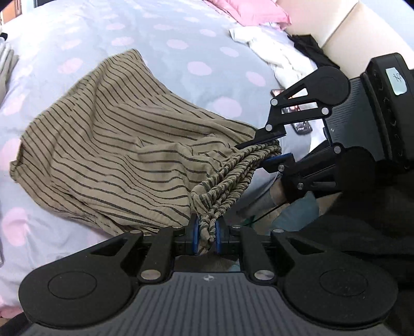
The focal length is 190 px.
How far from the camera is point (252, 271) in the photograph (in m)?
0.062

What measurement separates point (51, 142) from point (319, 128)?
2.197 ft

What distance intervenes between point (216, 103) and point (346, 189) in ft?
1.152

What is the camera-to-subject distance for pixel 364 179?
14.1cm

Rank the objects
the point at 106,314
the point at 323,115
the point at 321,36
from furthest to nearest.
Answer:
the point at 321,36
the point at 323,115
the point at 106,314

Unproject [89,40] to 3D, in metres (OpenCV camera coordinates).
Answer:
(-0.385, -0.436, 0.420)

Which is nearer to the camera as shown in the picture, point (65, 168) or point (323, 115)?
point (323, 115)

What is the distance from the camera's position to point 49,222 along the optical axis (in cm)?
22.1

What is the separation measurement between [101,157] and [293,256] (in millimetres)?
251

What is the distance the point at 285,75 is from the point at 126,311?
70.8 cm

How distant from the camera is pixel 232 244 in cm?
9.4

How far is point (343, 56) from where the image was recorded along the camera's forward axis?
761 mm

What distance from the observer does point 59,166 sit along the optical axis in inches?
8.05

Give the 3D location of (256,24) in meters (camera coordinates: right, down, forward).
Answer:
(0.278, -0.869, 0.839)

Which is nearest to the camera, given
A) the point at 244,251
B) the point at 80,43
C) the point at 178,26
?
the point at 244,251

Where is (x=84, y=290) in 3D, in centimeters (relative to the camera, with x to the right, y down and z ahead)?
(-4.1, 3.8, 4.5)

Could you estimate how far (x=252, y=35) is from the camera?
0.632m

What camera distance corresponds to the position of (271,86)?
555 mm

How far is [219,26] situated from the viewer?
69.4cm

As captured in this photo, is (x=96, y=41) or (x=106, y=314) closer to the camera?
(x=106, y=314)

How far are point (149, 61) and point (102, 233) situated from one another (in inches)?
17.29

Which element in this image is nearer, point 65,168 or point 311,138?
point 65,168

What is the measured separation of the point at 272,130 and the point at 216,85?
0.315 m
